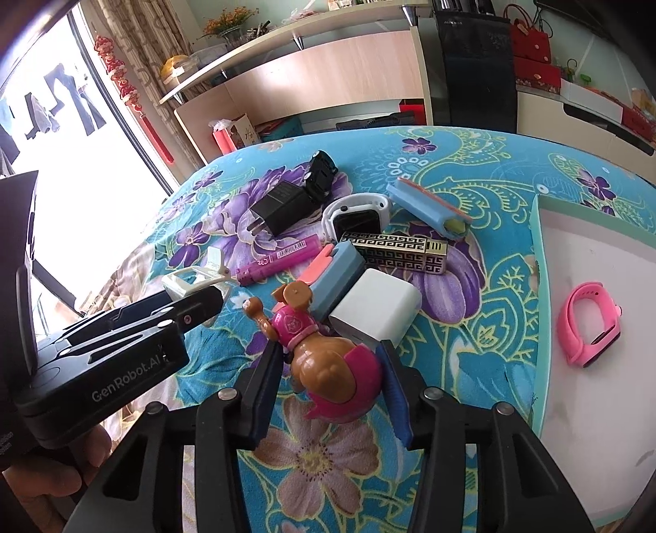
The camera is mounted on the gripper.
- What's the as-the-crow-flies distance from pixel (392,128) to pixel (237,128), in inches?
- My estimate is 45.8 in.
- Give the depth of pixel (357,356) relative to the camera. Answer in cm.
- Looks like 9.6 cm.
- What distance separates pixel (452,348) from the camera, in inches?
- Approximately 5.3 in.
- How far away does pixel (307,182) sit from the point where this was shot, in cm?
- The camera is 24.0 cm from pixel (307,182).
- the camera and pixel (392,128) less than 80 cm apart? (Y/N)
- Y.
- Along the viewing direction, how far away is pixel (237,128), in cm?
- It's roughly 111.3 cm from the lens.
